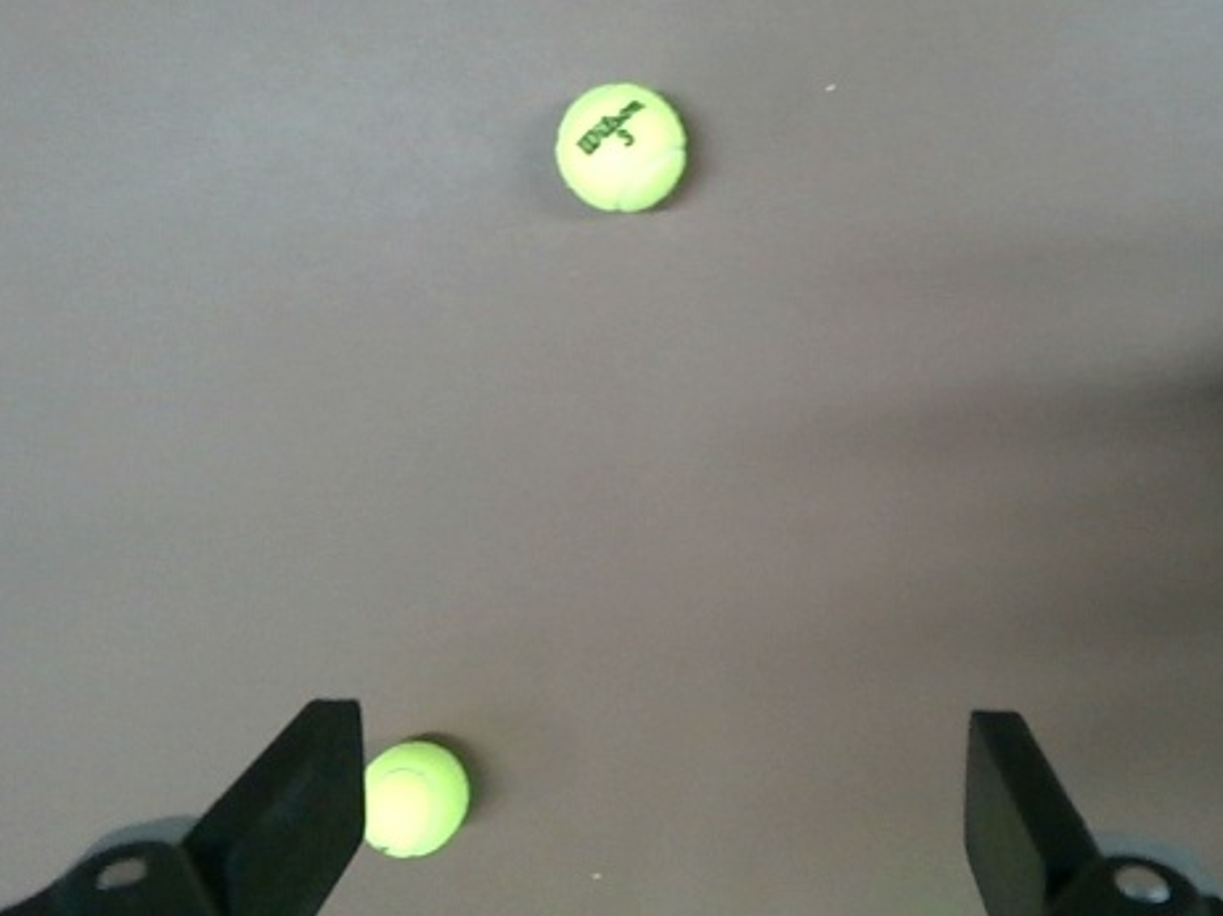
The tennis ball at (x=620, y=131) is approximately 0.07 m in width.
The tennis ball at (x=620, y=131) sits 0.53 m from the camera.
